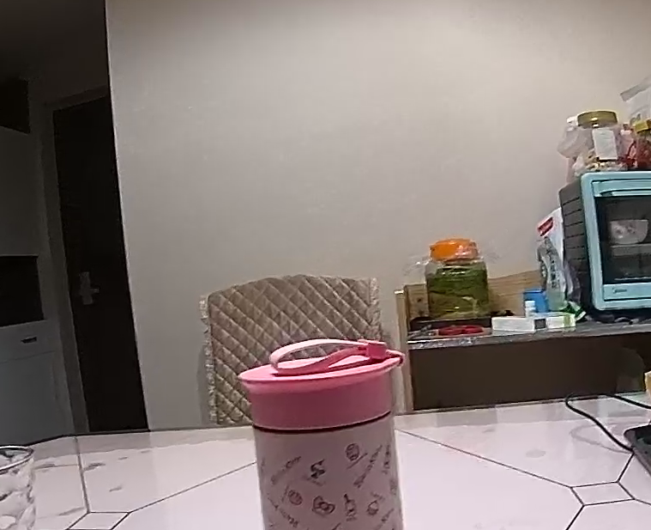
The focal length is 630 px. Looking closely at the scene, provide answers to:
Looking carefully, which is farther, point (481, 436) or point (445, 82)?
point (445, 82)

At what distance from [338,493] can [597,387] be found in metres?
1.28

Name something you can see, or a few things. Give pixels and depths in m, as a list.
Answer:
- pale pink patterned bottle (334, 514): 0.325 m

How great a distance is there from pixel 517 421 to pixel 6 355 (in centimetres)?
268.3

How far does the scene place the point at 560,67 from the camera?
152.0cm

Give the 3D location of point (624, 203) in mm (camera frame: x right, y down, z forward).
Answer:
(631, -153, 1252)

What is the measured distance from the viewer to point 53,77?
10.502ft

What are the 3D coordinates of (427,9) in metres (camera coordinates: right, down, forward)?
(0.272, -0.677, 1.579)

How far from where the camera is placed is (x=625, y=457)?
0.54m

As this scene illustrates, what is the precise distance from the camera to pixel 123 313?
321.8 centimetres

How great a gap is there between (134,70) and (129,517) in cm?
148.1

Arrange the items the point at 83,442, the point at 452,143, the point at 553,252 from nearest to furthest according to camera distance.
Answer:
the point at 83,442
the point at 553,252
the point at 452,143

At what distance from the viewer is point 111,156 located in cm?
324.9

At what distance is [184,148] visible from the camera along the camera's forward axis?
5.519ft

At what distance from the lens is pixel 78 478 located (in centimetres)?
65.0

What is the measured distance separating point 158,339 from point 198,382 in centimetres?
16.3

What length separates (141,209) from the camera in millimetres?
1701

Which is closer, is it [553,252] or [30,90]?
[553,252]
